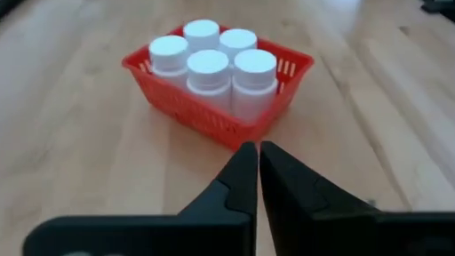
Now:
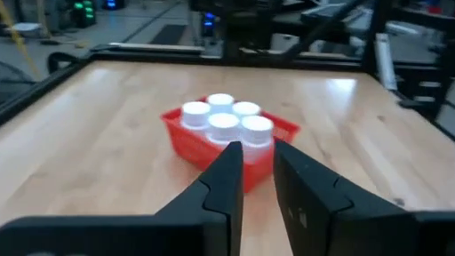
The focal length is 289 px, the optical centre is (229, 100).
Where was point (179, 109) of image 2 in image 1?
[145, 50]
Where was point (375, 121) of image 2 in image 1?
[397, 34]
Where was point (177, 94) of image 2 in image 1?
[149, 21]
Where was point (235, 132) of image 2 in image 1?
[225, 77]
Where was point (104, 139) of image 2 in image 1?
[59, 94]
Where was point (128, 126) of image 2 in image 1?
[89, 73]
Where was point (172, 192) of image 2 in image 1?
[152, 161]
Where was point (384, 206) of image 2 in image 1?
on the gripper
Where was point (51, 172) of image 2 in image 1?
out of view
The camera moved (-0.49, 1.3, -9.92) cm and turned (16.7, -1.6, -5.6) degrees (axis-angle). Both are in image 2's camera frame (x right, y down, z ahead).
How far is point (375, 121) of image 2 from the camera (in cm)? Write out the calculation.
In image 1: (397, 34)
Lens distortion: small
With the camera's turn undone = (397, 34) rotated by (-16.7, 1.6, 5.6) degrees = (407, 136)
Disparity in x = 407 − 375 = 32 px
Pixels from centre = 407 − 229 = 178 px
Depth = (focal length × move right − pixels from centre × move ahead) ÷ disparity = (289 × (-0.49) − 178 × (-9.92)) ÷ 32 = (-141.61 − (-1765.76)) ÷ 32 = 1624.15 ÷ 32 = 50.8 cm
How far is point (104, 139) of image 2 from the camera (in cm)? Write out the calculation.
In image 1: (59, 94)
Lens distortion: small
With the camera's turn undone = (59, 94) rotated by (-16.7, 1.6, 5.6) degrees = (62, 163)
Disparity in x = 62 − 104 = -42 px
Pixels from centre = 62 − 229 = -167 px
Depth = (focal length × move right − pixels from centre × move ahead) ÷ disparity = (289 × (-0.49) − (-167) × (-9.92)) ÷ (-42) = (-141.61 − 1656.64) ÷ (-42) = -1798.25 ÷ (-42) = 42.8 cm
